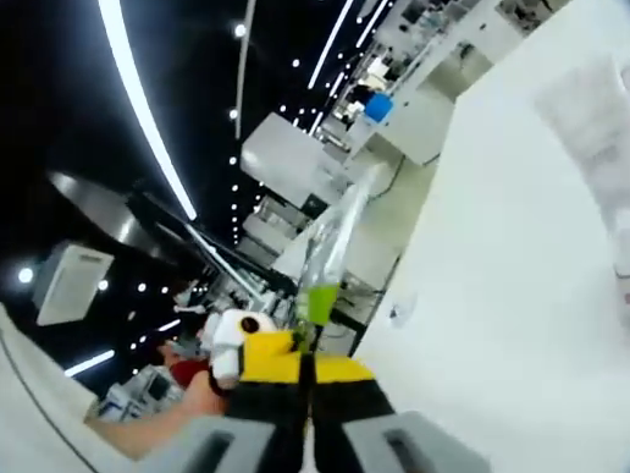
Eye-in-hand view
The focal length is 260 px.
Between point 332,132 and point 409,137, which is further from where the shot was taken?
Point 332,132
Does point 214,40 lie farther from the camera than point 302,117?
No
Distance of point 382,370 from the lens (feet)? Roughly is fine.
1ft
